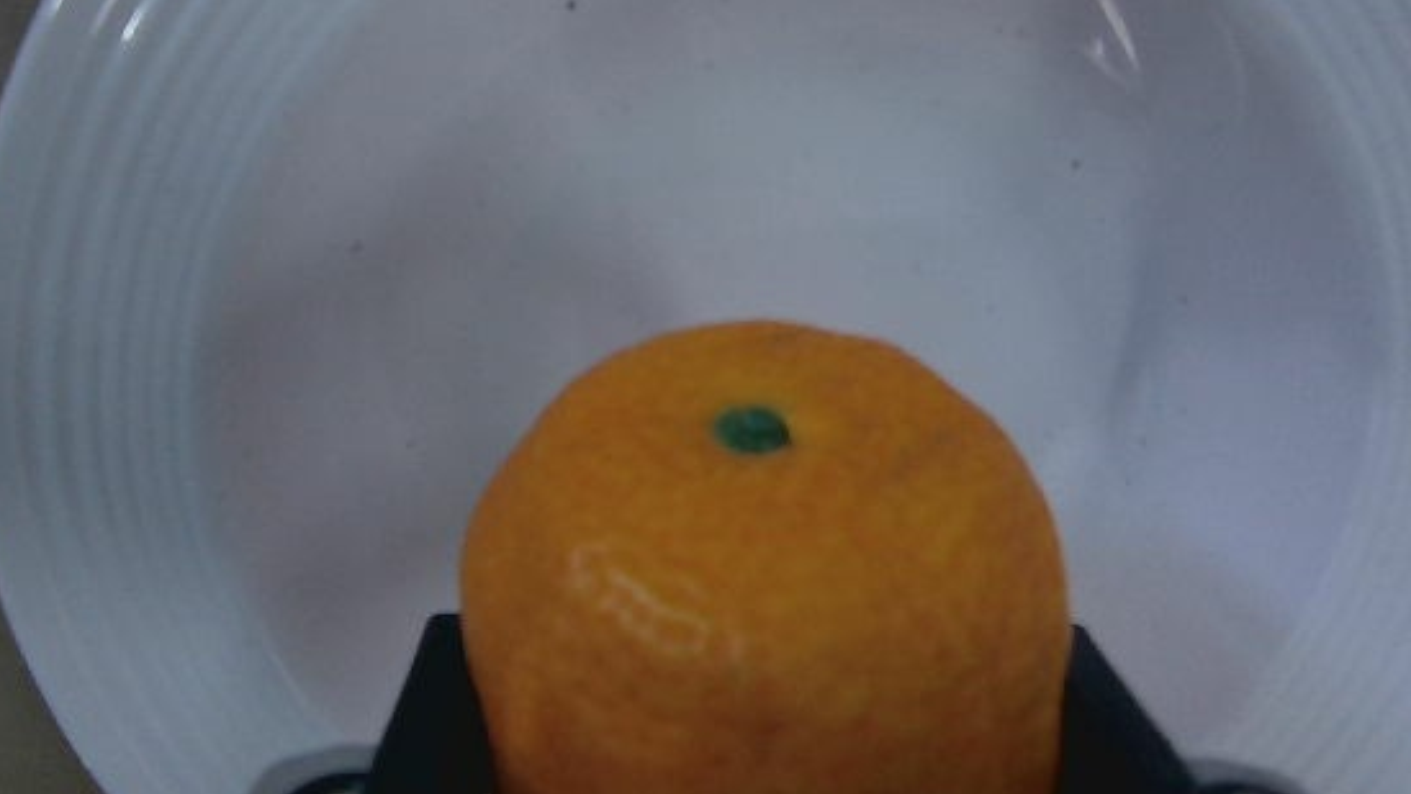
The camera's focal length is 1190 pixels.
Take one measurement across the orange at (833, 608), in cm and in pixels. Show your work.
True size ≈ 6.4 cm
Edges: (463, 608), (1065, 608)
Size in pixels = 1065 - 463 = 602 px
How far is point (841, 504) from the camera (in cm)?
11.6
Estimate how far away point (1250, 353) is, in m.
0.178
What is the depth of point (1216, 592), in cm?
19.1
